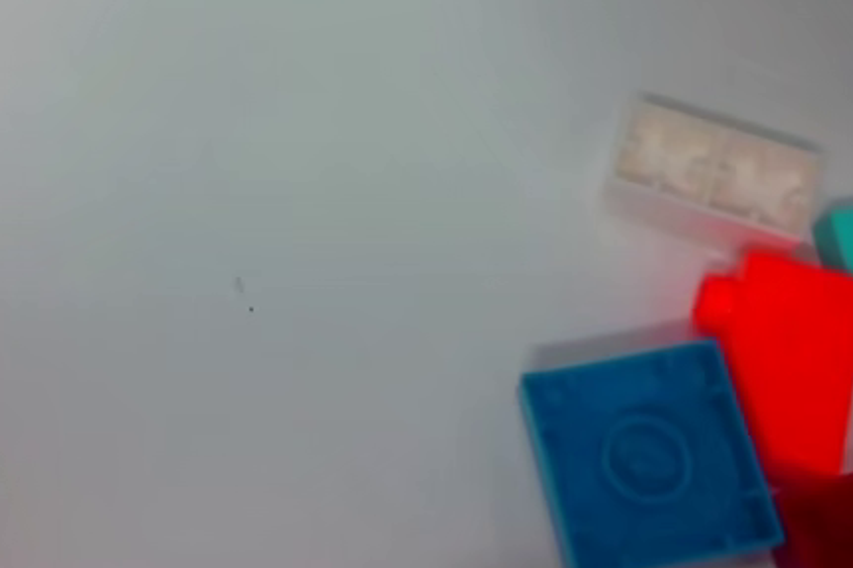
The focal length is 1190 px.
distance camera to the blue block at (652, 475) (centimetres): 18.8
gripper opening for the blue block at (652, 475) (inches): 1.3
